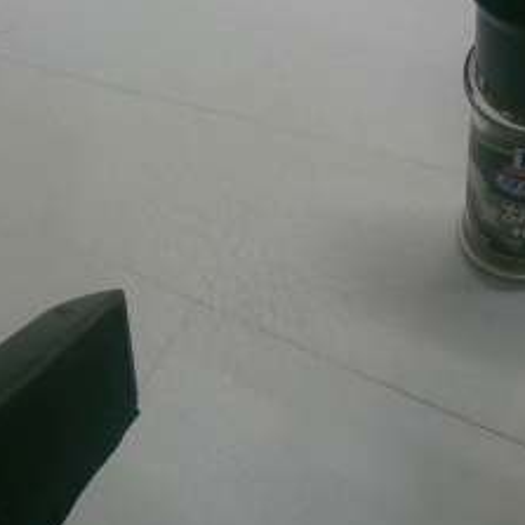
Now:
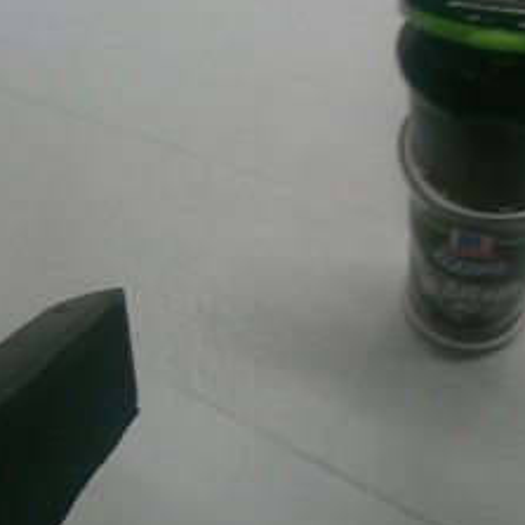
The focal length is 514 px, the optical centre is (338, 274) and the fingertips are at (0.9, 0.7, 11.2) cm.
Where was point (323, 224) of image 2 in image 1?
[377, 176]
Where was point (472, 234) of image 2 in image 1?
out of view
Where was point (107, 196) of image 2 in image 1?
[170, 163]
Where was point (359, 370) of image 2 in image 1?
[419, 304]
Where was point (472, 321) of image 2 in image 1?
out of view
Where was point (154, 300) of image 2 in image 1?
[223, 252]
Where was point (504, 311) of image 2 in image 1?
out of view
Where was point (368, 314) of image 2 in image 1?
[425, 254]
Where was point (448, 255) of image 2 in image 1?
[510, 177]
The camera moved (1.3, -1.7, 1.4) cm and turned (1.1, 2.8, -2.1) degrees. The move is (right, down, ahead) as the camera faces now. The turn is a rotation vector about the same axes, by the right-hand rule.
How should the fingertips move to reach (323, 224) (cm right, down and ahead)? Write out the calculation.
Match in image 1: (377, 176)
Lens distortion: small
With the camera's turn undone = (377, 176) rotated by (-1.1, -2.8, 2.1) degrees = (355, 187)
Shift in y = 187 − 224 = -37 px
Pixels from centre = 187 − 274 = -87 px
Depth = (focal length × move down − pixels from centre × move ahead) / shift = (514 × (-1.7) − (-87) × 1.4) / (-37) = (-873.8 − (-121.8)) / (-37) = -752 / (-37) = 20.3 cm
Right of the camera = (x − centre x) × depth / focal length = (323 − 338) × 20.3 / 514 = -0.6 cm
Down from the camera = (y − centre y) × depth / focal length = (224 − 274) × 20.3 / 514 = -2.0 cm
Offset = (right, down, depth) − fingertips = (-0.6, -2.0, 20.3) − (0.9, 0.7, 11.2) = (-1.5, -2.7, 9.1) cm
Would closing now pinch that exact spot? no
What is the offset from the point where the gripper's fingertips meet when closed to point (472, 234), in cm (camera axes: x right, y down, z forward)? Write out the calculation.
Match in image 1: out of view, so can't triangulate
Depth ≈ 11.4 cm
Right of the camera = (x − centre x) × depth / focal length = (472 − 338) × 11.4 / 514 = 3.0 cm
Down from the camera = (y − centre y) × depth / focal length = (234 − 274) × 11.4 / 514 = -0.9 cm
Offset = (right, down, depth) − fingertips = (3.0, -0.9, 11.4) − (0.9, 0.7, 11.2) = (2.1, -1.6, 0.2) cm
Would closing now pinch that exact spot? maybe
